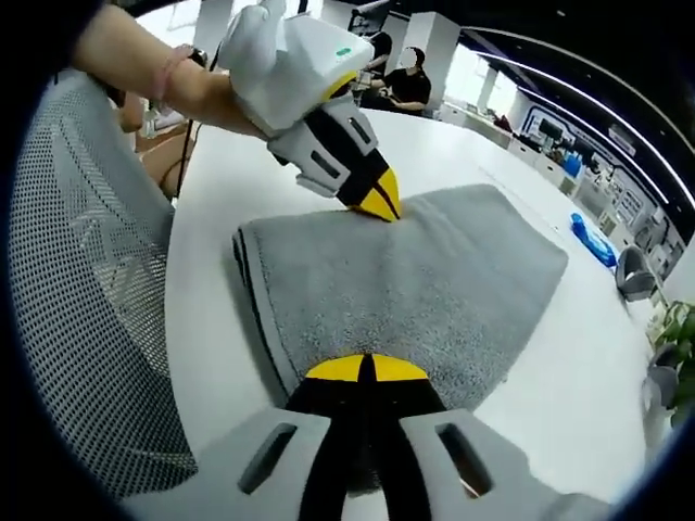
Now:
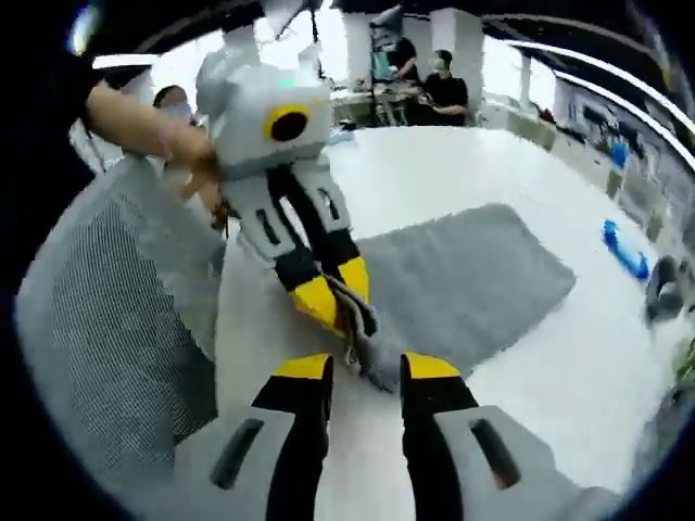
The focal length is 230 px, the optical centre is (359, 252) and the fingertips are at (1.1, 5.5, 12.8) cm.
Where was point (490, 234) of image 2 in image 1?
[486, 211]
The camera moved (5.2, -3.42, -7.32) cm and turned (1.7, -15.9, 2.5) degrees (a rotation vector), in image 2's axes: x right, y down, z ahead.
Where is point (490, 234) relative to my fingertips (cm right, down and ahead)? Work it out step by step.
Same point in image 1: (486, 211)
Lens distortion: large, but it mostly cancels out here
With the camera's turn undone = (486, 211) rotated by (-1.7, 15.9, -2.5) degrees = (584, 201)
Shift in x = 584 - 490 = 94 px
Pixels from centre = 584 - 359 = 225 px
Depth = (focal length · move right - pixels from centre · move ahead) / shift = (230 · 5.2 - 225 · (-7.32)) / 94 = (1196 - (-1647)) / 94 = 2843 / 94 = 30.2 cm
Right of the camera ≈ 19.4 cm
Down from the camera ≈ -2.6 cm
From the fingertips = (right, down, depth) - fingertips = (19.4, -2.6, 30.2) - (1.1, 5.5, 12.8) = (18.3, -8.1, 17.4) cm
Between the fingers? no
